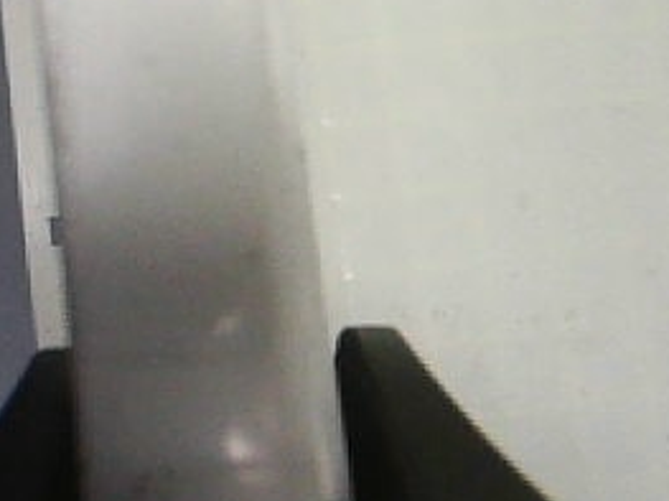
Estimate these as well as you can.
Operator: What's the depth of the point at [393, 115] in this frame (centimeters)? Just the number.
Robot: 30.9
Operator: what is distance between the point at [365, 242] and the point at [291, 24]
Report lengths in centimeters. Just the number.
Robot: 5.7
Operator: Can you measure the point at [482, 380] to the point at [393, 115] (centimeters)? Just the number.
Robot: 6.6
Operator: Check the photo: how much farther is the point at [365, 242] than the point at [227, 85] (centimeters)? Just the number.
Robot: 24.4
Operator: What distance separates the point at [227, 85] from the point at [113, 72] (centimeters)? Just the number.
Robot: 0.7
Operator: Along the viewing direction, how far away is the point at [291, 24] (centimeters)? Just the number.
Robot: 30.7
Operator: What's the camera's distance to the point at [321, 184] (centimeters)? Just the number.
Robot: 30.3
